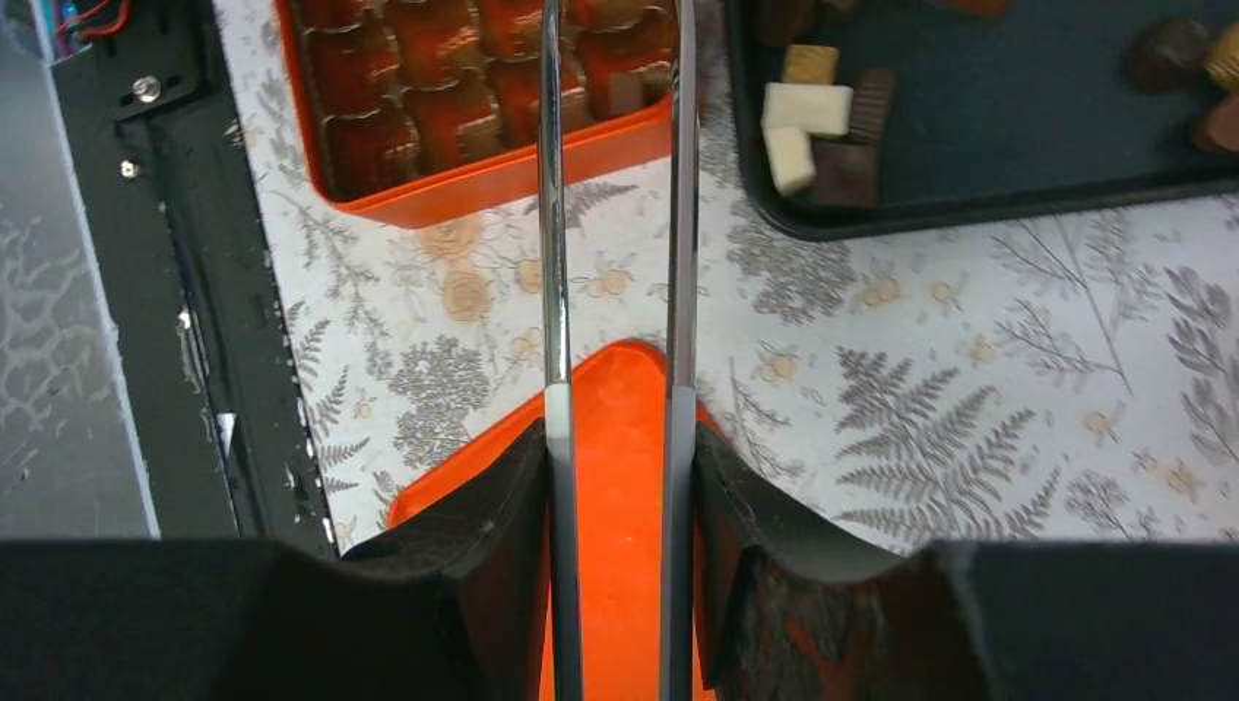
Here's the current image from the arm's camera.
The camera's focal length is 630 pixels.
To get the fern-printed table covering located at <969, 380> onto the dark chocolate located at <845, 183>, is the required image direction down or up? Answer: up
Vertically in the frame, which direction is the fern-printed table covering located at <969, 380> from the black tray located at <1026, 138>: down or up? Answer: down
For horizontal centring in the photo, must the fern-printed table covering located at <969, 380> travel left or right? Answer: left
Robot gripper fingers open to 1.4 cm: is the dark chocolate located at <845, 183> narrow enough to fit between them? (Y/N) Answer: N
